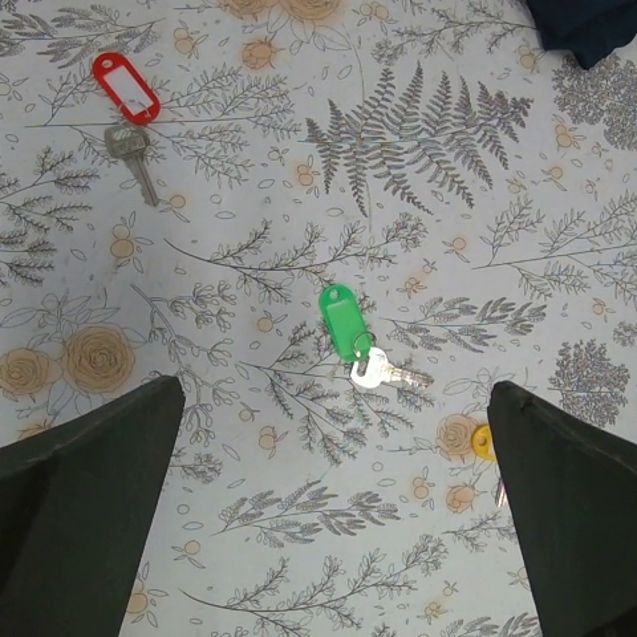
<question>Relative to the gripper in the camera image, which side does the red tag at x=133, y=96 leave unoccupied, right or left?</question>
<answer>right</answer>
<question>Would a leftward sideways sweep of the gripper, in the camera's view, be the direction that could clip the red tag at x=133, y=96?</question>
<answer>yes</answer>
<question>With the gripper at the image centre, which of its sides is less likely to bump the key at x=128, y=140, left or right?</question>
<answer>right</answer>
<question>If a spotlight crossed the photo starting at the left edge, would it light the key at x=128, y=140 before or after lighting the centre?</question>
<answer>before</answer>
